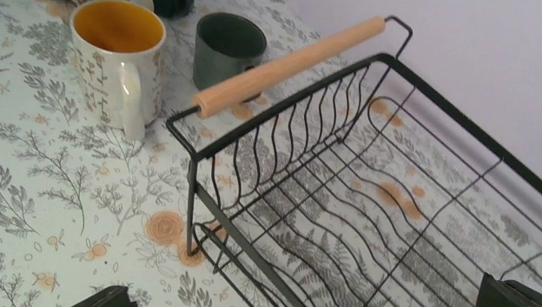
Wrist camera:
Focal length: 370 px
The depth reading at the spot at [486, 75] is 51 centimeters.
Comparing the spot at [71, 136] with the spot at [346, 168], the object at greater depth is the spot at [346, 168].
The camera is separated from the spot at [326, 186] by 50 centimeters.
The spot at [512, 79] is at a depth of 49 centimeters.
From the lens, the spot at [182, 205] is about 43 centimeters away.
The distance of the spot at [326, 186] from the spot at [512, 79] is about 30 centimeters.
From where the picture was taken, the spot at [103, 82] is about 40 centimeters away.
